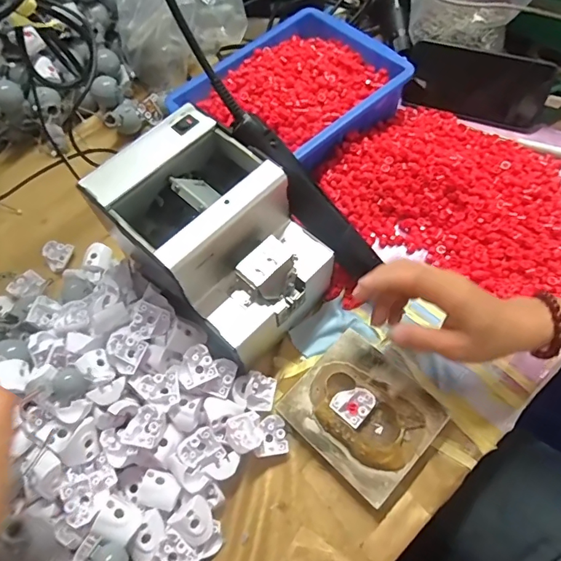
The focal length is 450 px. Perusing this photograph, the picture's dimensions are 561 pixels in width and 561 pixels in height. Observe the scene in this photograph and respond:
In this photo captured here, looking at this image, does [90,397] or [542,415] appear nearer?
[90,397]

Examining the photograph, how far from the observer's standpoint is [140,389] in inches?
14.72

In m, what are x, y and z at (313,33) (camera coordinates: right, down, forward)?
(0.044, -0.328, 0.591)

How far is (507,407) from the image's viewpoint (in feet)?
1.332

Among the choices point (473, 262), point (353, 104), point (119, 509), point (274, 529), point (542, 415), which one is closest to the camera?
point (119, 509)

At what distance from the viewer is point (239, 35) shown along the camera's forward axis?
0.602 meters

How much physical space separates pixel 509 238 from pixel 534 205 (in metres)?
0.056

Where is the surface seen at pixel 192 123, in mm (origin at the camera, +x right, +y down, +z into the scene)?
(-76, -136, 387)

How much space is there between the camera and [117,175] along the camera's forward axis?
36.8 centimetres

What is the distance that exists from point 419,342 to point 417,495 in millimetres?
146

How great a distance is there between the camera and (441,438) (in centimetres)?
39.8

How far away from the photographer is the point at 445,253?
1.543ft

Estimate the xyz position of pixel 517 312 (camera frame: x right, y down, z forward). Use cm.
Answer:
(18.1, 2.4, 34.0)

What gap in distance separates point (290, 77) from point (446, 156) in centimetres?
20.2

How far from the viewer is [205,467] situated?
0.367 metres

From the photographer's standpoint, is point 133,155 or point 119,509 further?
point 133,155

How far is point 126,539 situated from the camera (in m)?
0.329

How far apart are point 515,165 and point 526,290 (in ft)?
0.500

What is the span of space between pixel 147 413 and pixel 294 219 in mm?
215

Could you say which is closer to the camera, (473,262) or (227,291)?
(227,291)

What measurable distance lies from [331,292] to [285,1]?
43.7cm

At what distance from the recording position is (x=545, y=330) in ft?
1.114

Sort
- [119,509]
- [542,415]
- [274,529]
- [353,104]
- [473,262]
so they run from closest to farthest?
[119,509] < [274,529] < [473,262] < [353,104] < [542,415]
